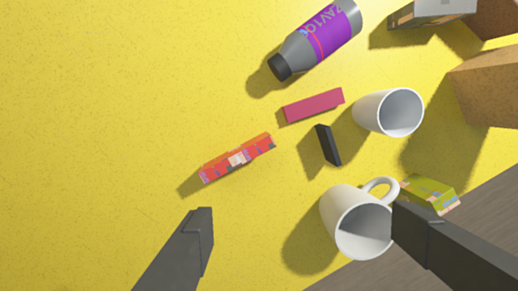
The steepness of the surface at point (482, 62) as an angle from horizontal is 90°.
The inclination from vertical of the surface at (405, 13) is 0°.
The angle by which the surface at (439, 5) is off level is 0°.
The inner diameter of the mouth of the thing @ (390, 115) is 49 mm.
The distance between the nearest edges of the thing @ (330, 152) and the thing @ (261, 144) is 59 mm.
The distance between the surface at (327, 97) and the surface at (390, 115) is 84 mm.
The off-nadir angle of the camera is 12°.
